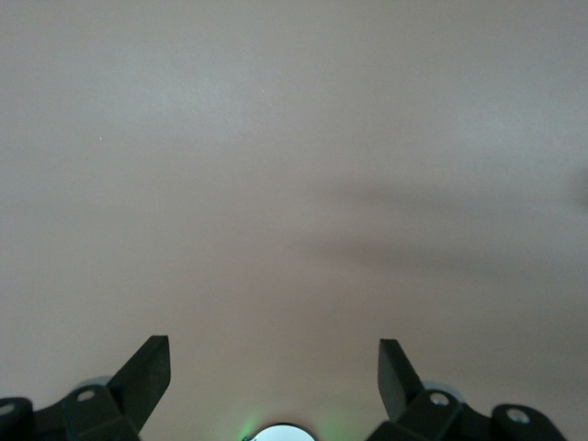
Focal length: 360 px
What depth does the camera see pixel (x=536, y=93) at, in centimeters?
57.1 cm
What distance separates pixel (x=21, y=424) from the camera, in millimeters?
95 mm
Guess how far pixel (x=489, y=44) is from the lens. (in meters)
0.556 m
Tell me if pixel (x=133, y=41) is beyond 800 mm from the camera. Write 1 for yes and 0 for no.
0
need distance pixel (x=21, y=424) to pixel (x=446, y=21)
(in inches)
26.0 in
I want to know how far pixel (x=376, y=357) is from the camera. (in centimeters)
68.3 cm
